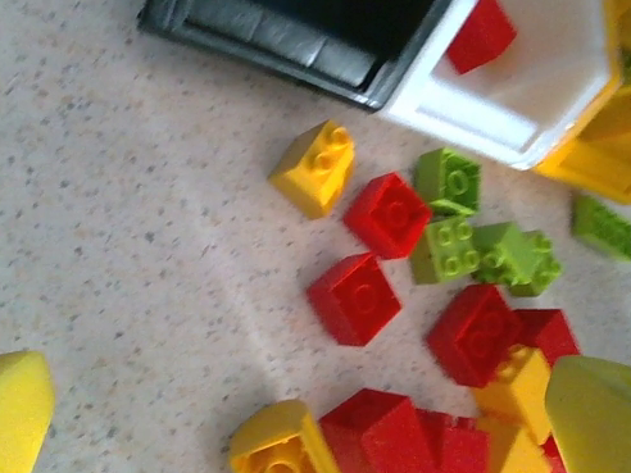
<question>For a two-finger grasp, how wide is the red lego located at (389, 217)?
A. 4 cm B. 2 cm</question>
<answer>A</answer>
<question>Give me the width of the yellow lego located at (312, 172), please. In centimetres, please.</question>
<answer>3 cm</answer>
<question>Compare the yellow brick located at (512, 396) with the yellow lego located at (312, 172): which one is closer to the camera?
A. the yellow brick B. the yellow lego</question>
<answer>B</answer>
